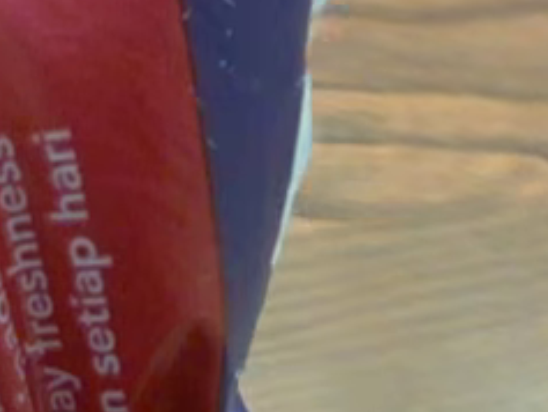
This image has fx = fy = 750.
If I'm looking through this camera, how far away is the spot at pixel (426,262)? I need it in centimeters. Just the number. 22.8
From where the camera is, is the spot at pixel (512,188) the more distant one compared to the spot at pixel (322,177)? Yes
Tell me which of the spot at pixel (322,17) and the spot at pixel (514,179) sits nearer to the lens. spot at pixel (322,17)
Find the distance between the spot at pixel (403,190) and the camera. I need it in centimeters. Just the number. 22.0
i need the depth for the spot at pixel (509,17)
I need it in centimeters. Just the number. 22.6
How far apart, point to point, are the spot at pixel (512,188) and the spot at pixel (509,17)? I need it in centimeters. Just the number. 4.9
